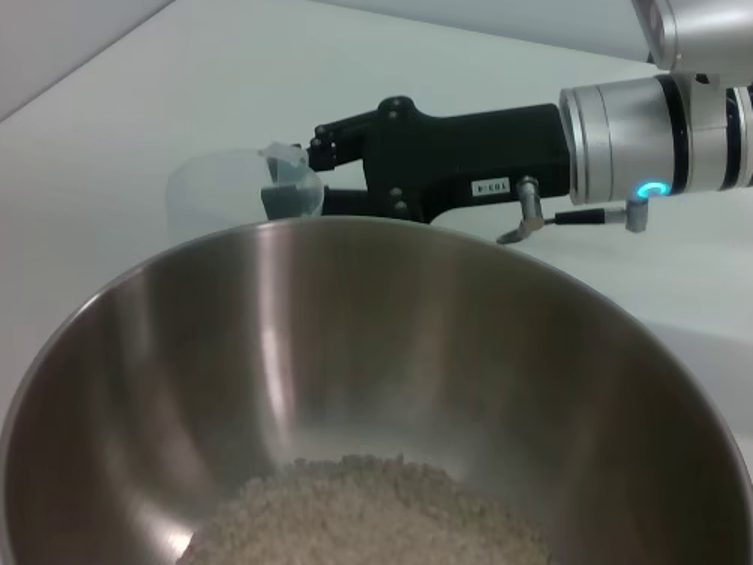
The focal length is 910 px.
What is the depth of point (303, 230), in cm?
37.7
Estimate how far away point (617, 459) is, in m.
0.33
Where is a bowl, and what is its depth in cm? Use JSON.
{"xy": [257, 348], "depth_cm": 37.6}
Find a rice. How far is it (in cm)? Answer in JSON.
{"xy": [360, 508], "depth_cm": 35.8}
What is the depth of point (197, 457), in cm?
35.5
